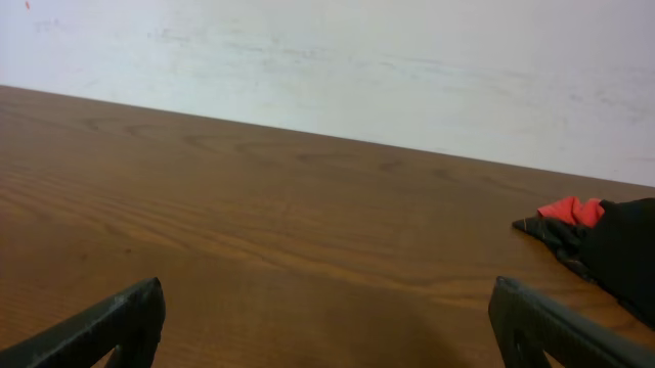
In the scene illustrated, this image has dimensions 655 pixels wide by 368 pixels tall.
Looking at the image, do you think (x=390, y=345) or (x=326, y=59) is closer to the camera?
(x=390, y=345)

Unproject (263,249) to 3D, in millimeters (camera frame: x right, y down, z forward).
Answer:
(-64, 71, 351)

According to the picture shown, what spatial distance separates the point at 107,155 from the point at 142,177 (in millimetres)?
91

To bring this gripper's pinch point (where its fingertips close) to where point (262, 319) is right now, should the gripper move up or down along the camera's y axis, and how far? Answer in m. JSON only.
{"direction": "down", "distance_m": 0.081}

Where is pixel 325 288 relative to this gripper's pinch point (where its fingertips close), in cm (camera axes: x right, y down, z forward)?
(0.2, 6.6, 21.9)

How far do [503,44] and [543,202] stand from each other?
0.248 metres

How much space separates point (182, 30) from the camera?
1.904ft

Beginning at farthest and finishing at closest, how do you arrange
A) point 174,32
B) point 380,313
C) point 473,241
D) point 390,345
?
point 174,32 > point 473,241 > point 380,313 > point 390,345

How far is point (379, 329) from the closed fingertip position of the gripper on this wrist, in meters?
0.211

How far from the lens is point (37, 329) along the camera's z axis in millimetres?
253

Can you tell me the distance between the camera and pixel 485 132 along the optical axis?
1.866 feet

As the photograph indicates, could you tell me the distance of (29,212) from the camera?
36.6 cm

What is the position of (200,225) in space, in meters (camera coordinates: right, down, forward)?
(-0.140, 0.049, 0.374)

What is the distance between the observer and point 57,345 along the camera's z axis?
0.061 metres

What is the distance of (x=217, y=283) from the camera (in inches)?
12.06

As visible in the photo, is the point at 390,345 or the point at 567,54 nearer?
the point at 390,345

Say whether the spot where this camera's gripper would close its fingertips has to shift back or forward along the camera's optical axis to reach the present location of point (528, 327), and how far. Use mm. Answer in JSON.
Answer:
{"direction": "back", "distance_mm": 18}

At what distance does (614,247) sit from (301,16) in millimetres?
519

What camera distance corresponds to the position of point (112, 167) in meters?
0.462

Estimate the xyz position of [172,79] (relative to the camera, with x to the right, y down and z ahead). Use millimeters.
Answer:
(-288, -196, 626)

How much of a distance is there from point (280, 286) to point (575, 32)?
1.793 feet

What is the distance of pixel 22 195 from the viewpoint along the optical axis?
1.280 feet

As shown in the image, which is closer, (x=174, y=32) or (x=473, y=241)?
(x=473, y=241)

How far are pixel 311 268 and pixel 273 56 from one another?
393 mm

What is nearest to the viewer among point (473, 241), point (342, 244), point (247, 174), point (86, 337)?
point (86, 337)

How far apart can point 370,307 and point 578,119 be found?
490 mm

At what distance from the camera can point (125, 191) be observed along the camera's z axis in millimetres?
417
